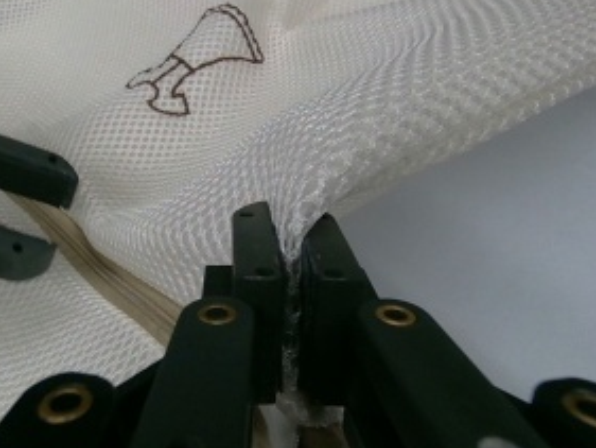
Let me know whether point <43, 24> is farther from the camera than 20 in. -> No.
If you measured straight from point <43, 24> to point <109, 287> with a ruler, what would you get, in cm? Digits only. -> 20.8
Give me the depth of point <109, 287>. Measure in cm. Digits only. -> 18.1
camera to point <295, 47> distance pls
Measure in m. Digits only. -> 0.254
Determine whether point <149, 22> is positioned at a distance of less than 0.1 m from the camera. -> No.
